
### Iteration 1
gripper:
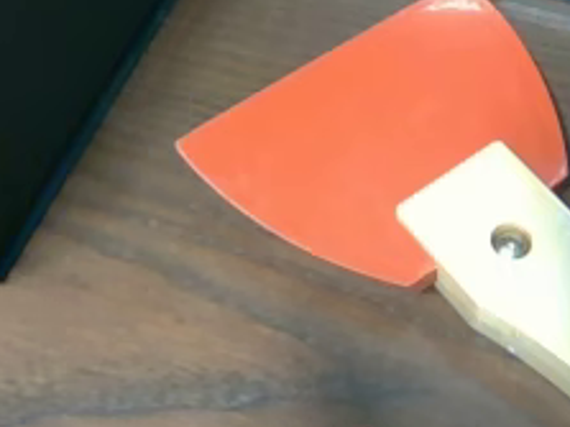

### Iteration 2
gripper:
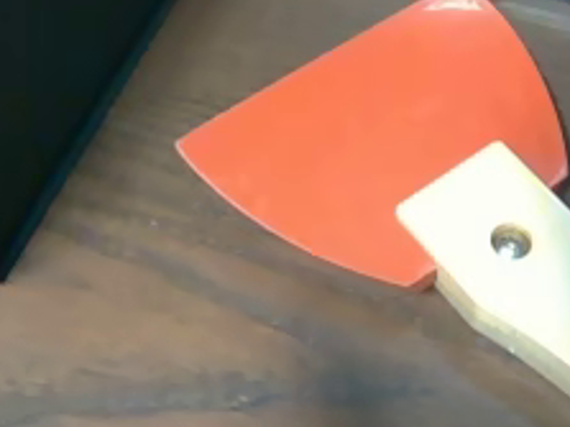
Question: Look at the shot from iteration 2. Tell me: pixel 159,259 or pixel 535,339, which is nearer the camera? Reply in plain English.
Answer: Weighing pixel 159,259 against pixel 535,339 for camera distance, the nearer is pixel 535,339.

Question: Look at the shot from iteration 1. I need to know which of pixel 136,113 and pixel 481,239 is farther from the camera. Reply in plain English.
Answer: Between pixel 136,113 and pixel 481,239, the object deeper in the scene is pixel 136,113.

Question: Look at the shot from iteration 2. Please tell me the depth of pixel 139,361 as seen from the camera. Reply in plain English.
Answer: Pixel 139,361 appears at a camera distance of 204 millimeters.

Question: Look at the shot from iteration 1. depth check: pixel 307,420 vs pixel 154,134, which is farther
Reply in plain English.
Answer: In terms of distance to the camera, between pixel 307,420 and pixel 154,134 the larger belongs to pixel 154,134.

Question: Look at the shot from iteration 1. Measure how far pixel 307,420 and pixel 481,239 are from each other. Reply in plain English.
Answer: The segment joining pixel 307,420 and pixel 481,239 has a length of 58 millimeters.

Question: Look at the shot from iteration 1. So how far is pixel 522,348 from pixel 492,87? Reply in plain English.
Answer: The Euclidean distance from pixel 522,348 to pixel 492,87 measures 74 millimeters.

